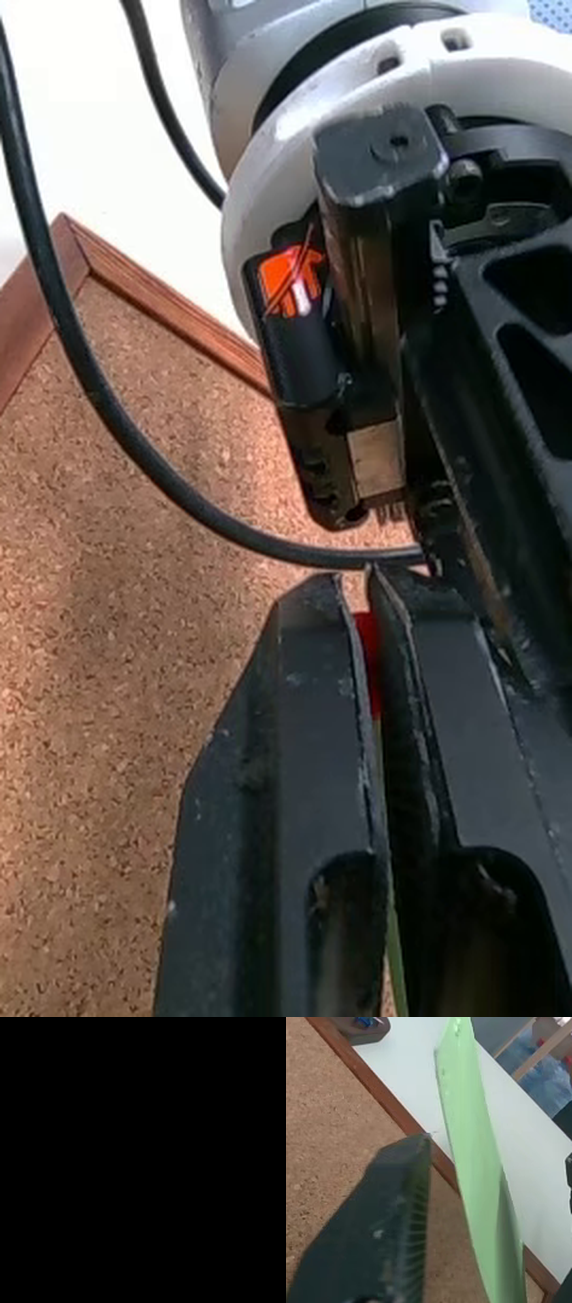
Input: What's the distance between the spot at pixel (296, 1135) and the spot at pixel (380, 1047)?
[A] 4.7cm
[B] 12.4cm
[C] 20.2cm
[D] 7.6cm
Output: [C]
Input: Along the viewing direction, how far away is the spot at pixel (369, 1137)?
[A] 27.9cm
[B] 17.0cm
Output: [A]
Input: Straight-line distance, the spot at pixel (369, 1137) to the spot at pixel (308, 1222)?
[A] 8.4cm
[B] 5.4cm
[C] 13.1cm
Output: [A]
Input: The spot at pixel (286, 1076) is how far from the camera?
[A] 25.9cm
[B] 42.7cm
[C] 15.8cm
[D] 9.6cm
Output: [A]
